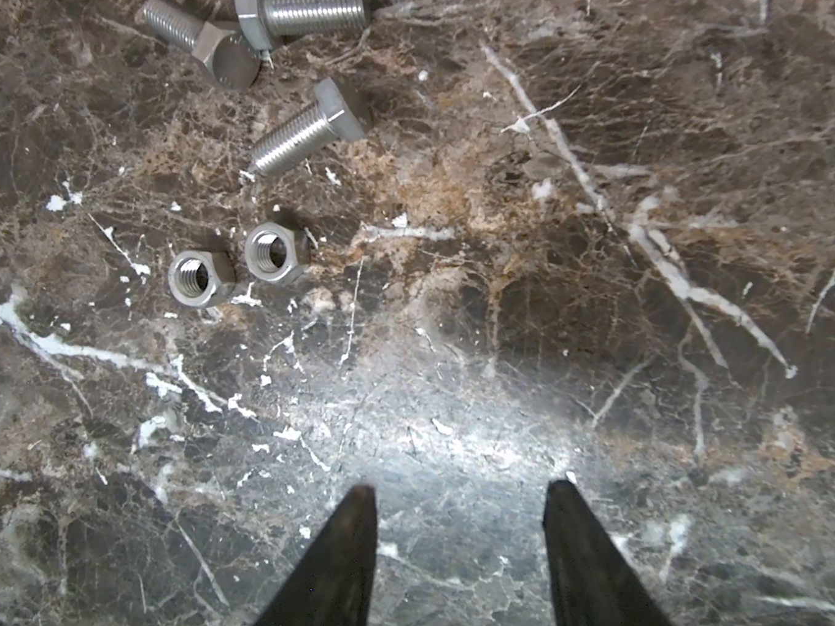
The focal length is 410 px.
Q: If the silver nut at (202,277) were pushed to the left in the image, would it end up nearer the photo's centre?
A: no
Q: Swiping the silver nut at (202,277) away from the gripper: right or left, from the camera's view?
A: left
Q: Which direction, left or right, would a camera pan that heads toward the silver hex-head steel screw at (218,46)?
A: left
Q: Swinging the camera left or right: which one points it more at the silver hex-head steel screw at (218,46)?
A: left
